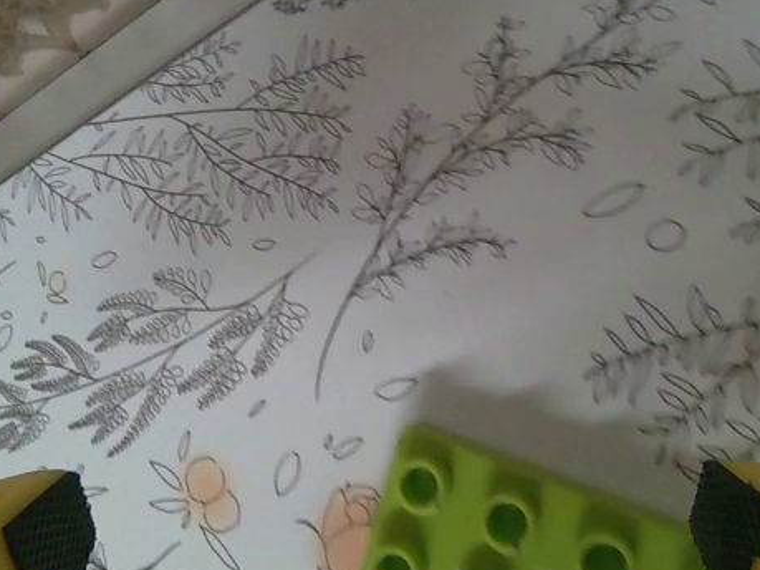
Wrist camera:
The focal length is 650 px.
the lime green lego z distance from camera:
11.6cm
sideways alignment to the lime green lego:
right: 2.0cm
